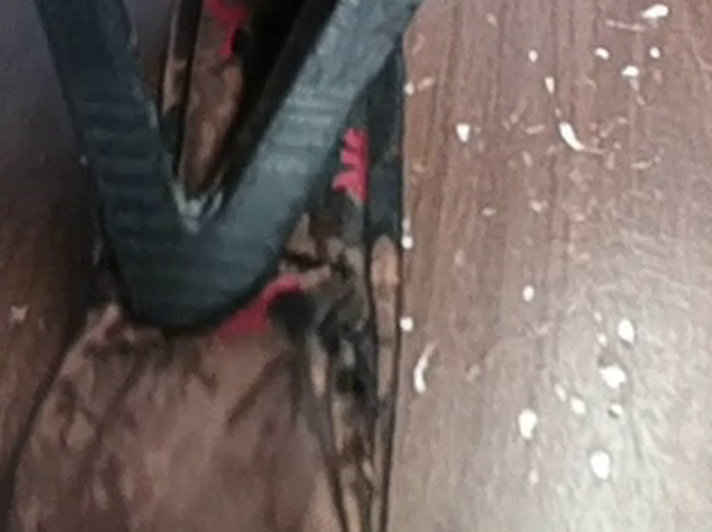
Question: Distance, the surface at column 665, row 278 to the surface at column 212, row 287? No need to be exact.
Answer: Around 8 centimeters.

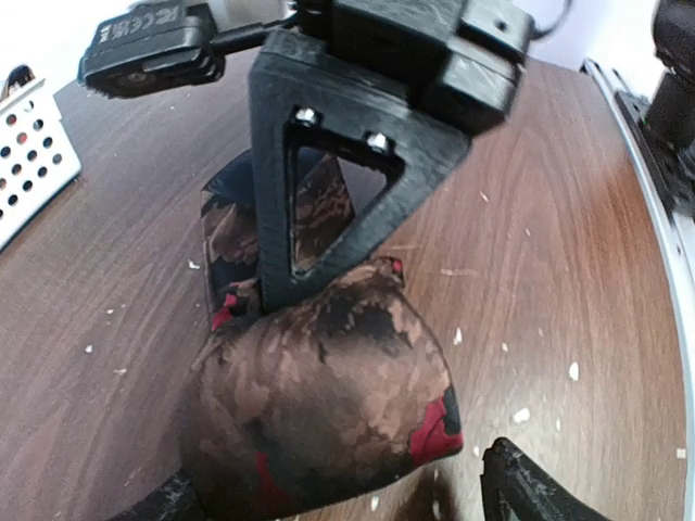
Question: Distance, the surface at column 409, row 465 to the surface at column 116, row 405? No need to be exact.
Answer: Around 12 centimeters.

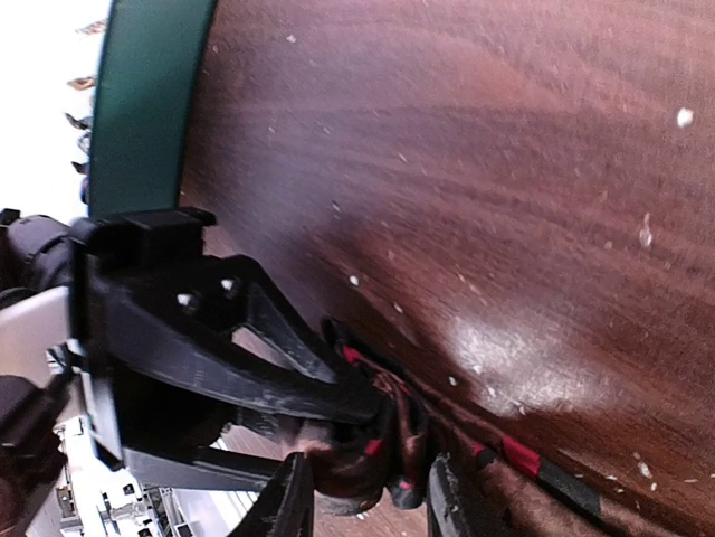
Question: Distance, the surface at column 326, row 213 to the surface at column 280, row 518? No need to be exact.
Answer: Around 11 centimeters.

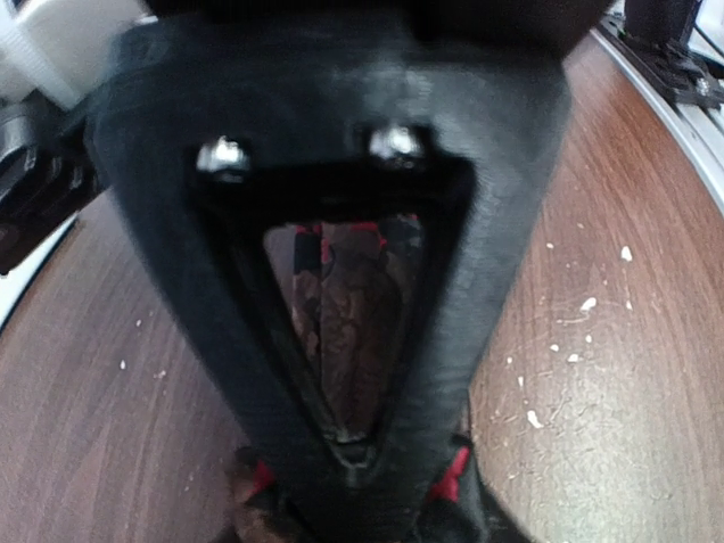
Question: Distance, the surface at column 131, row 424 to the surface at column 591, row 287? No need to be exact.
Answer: Around 18 centimeters.

